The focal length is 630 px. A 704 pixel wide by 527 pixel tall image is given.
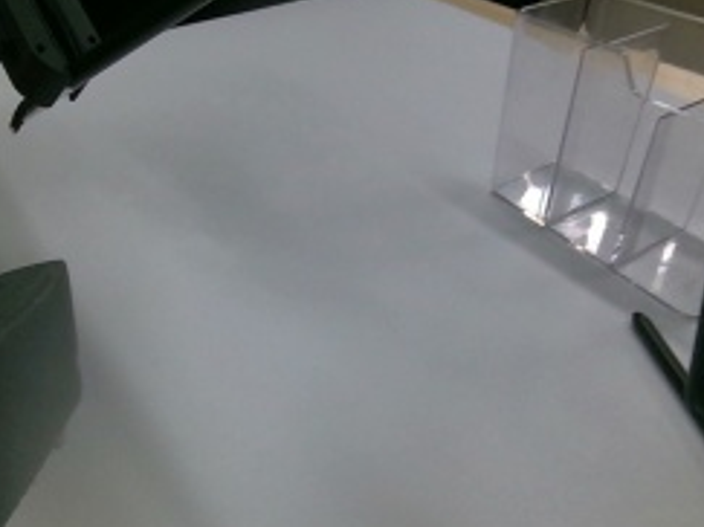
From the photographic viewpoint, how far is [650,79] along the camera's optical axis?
306 mm

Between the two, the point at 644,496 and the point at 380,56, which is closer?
the point at 644,496

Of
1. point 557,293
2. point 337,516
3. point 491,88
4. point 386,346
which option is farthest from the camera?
point 491,88

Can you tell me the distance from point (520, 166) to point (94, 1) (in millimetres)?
690

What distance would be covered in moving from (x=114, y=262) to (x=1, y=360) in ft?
0.820

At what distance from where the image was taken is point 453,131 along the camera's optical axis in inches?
16.11

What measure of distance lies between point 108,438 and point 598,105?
0.783 ft

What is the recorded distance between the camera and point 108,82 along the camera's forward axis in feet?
1.557

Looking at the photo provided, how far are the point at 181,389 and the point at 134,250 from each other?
0.097 metres

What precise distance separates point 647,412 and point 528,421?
4.5 cm

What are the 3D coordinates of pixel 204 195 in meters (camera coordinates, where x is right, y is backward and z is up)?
(-0.084, -0.352, 0.039)

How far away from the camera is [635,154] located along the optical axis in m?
0.265

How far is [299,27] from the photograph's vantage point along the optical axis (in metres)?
0.563

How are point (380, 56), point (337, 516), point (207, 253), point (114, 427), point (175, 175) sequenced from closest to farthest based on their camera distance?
point (337, 516), point (114, 427), point (207, 253), point (175, 175), point (380, 56)

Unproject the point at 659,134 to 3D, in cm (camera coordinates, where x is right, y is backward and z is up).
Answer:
(12.2, -25.3, 5.1)

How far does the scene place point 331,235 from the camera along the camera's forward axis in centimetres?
32.4

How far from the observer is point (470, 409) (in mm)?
240

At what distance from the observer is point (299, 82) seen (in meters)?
0.470

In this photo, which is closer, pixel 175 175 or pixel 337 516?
pixel 337 516

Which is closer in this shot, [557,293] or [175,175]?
[557,293]

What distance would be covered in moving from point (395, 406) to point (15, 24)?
0.183 metres

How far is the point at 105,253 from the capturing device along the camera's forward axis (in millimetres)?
311

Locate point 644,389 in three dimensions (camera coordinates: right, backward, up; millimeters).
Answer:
(112, -248, -48)
